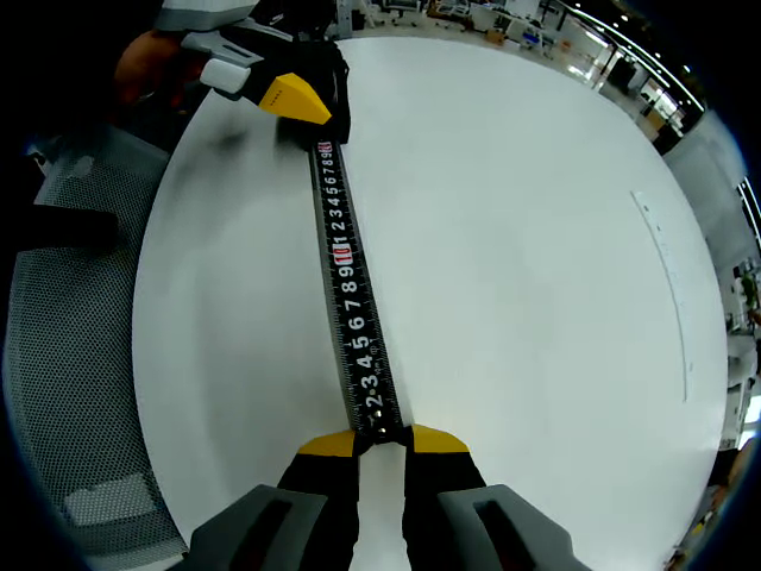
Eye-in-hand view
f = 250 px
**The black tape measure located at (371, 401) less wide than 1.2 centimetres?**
No.

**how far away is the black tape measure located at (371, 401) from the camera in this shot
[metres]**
About 0.109 metres.

